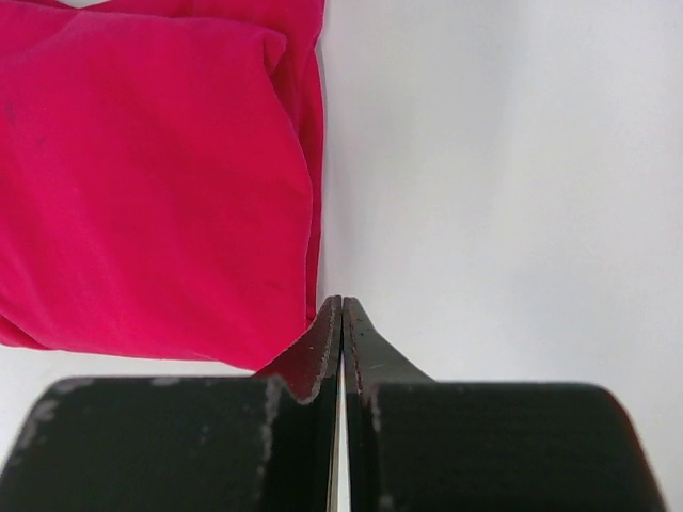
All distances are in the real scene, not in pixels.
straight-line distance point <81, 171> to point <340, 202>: 0.149m
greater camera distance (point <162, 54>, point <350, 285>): point <350, 285>
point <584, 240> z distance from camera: 0.242m
